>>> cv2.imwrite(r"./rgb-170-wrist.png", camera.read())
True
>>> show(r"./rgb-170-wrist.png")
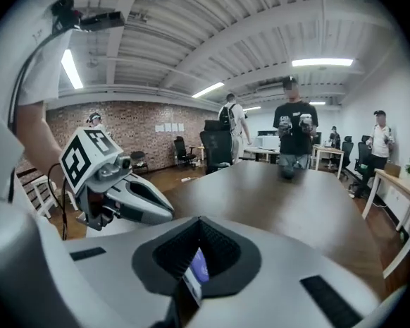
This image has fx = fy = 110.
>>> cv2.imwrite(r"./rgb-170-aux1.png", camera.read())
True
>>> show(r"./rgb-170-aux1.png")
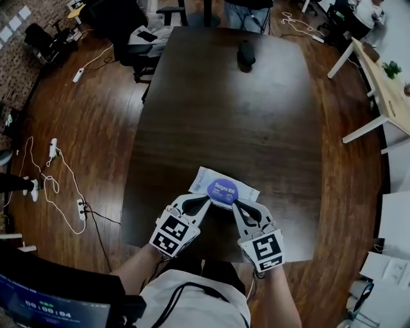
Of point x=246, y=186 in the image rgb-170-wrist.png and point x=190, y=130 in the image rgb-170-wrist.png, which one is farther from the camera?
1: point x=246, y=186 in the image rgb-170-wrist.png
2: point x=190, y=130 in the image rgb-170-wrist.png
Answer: 2
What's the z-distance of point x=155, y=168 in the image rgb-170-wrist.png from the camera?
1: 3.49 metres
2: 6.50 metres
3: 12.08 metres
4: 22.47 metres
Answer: 1
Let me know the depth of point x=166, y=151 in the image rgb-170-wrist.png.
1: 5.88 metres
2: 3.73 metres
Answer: 2
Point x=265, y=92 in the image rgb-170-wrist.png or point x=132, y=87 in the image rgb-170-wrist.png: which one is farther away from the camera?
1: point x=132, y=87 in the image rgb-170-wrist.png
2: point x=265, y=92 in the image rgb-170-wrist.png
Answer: 2
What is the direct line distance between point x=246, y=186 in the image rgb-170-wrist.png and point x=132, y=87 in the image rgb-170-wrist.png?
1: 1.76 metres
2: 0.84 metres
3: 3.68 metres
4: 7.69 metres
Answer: 3
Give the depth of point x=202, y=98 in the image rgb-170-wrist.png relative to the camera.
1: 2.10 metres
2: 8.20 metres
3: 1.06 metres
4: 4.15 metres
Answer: 4
